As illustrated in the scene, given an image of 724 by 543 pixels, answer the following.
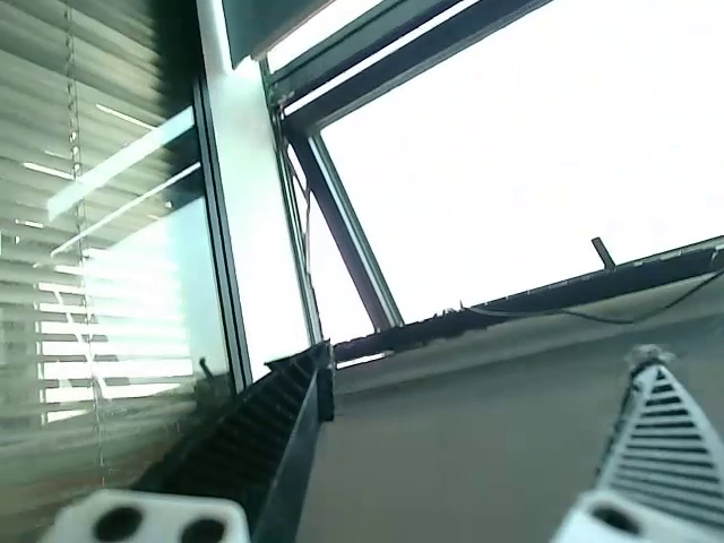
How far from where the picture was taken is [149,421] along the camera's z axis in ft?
1.874

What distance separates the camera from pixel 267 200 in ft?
2.567

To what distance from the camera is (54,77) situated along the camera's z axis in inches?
23.24

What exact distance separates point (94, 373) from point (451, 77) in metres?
0.578

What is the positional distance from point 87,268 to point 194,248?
0.449 feet

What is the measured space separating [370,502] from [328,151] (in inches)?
20.57

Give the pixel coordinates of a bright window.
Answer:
(509, 170)

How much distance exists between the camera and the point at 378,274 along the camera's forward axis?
77.0 cm

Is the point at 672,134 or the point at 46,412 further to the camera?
the point at 672,134

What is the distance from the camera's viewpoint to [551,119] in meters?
0.643

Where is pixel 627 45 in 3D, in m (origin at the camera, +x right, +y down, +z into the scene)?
(0.307, -0.262, 0.592)

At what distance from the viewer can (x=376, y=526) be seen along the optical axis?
0.554m

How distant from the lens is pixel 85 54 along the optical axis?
2.049 ft

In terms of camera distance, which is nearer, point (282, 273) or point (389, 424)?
point (389, 424)

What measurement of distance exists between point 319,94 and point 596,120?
15.52 inches

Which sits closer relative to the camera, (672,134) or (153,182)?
(672,134)

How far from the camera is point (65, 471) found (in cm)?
49.5

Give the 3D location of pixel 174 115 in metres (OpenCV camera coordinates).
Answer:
(-0.256, -0.214, 0.703)
